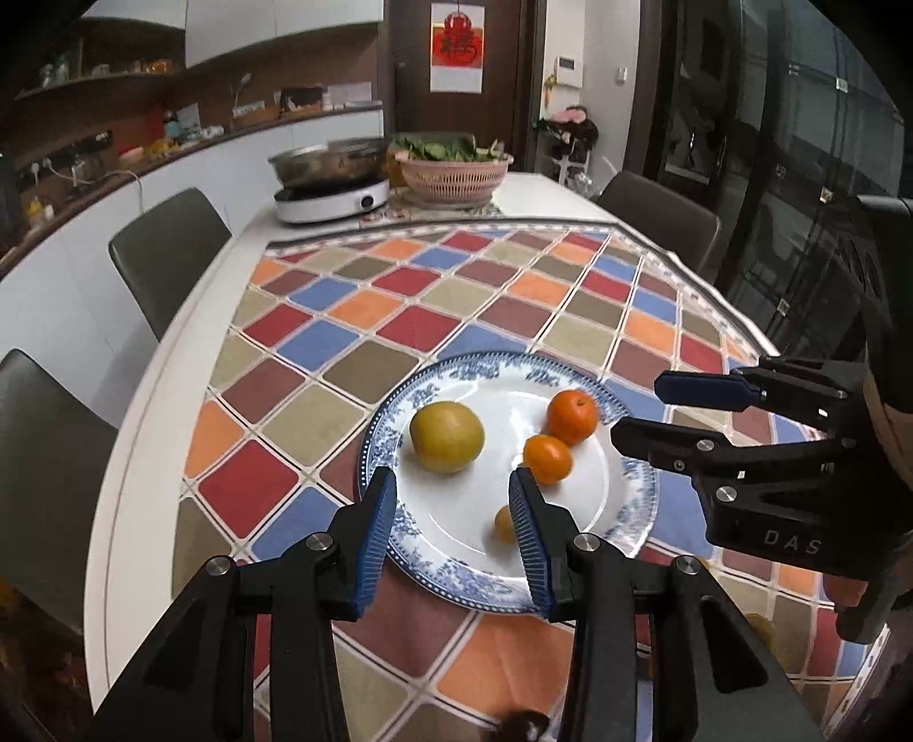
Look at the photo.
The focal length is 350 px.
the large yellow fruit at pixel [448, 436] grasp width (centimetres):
4.6
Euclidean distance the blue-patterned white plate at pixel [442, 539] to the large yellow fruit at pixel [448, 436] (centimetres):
6.5
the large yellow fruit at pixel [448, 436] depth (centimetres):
21.5
